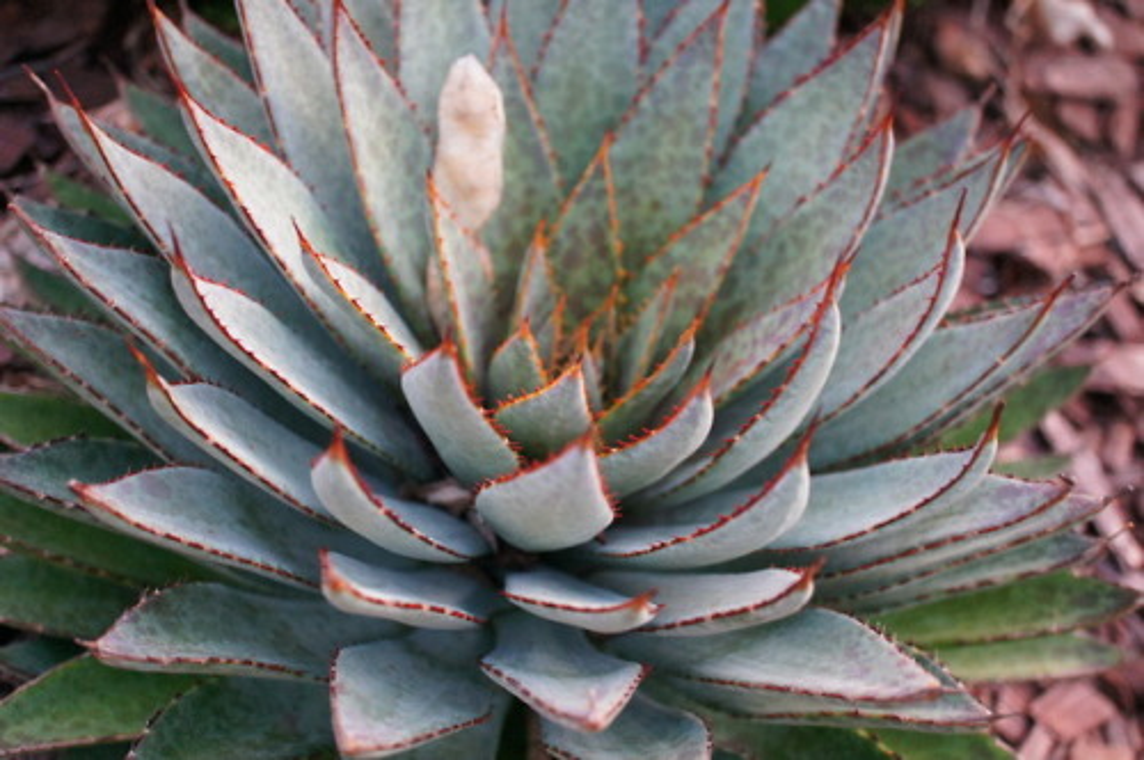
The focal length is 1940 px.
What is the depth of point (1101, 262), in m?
1.054
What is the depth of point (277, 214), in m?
0.681
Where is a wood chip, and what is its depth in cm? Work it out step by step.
Location: (1071, 710)
Edge pixels: (1033, 715), (1115, 706)
Apparent size = √((1115 − 1033)² + (715 − 706)²) = 82 px
Real size ≈ 3.8 cm
Distance from the camera = focal length × real size ÷ apparent size = 1940 × 3.8 ÷ 82 = 89.9 cm
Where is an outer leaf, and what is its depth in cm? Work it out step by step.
Location: (792, 660)
Edge pixels: (614, 646), (939, 683)
Apparent size = √((939 − 614)² + (683 − 646)²) = 327 px
Real size ≈ 11.0 cm
Distance from the camera = focal length × real size ÷ apparent size = 1940 × 11.0 ÷ 327 = 65.3 cm
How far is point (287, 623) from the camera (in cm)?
68.0
